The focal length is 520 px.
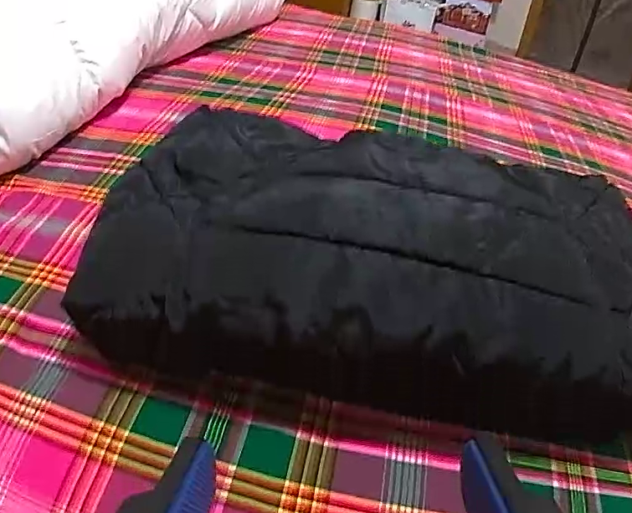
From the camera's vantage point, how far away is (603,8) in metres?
2.587

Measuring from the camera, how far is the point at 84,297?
339mm

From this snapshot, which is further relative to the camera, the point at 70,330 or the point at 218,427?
the point at 70,330

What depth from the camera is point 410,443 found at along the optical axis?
348mm

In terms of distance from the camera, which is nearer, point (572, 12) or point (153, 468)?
point (153, 468)

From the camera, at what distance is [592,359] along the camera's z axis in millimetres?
323

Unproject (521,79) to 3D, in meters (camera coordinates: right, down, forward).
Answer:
(0.475, -0.428, 1.097)

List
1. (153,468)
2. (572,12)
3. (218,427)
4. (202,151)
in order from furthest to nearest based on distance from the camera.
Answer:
1. (572,12)
2. (202,151)
3. (218,427)
4. (153,468)

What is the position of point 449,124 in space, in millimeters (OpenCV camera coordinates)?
(217, -220, 809)

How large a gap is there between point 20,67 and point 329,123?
0.435 metres

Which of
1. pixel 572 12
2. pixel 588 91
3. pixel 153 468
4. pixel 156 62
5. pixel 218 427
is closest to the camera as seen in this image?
pixel 153 468

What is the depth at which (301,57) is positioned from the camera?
99.4 cm

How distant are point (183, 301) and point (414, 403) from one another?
6.86 inches

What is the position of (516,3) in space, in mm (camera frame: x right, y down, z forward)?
(1100, -1452, 2497)

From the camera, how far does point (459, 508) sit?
0.309 m

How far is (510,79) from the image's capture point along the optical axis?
1077 millimetres

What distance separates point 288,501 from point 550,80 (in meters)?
1.189

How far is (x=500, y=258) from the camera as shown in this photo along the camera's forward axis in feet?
1.149

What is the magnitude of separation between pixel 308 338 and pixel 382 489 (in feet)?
0.378

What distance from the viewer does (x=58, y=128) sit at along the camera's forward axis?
0.589 meters

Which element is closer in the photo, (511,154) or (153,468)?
(153,468)

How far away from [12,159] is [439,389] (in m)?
0.541

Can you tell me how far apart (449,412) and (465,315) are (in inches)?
3.07
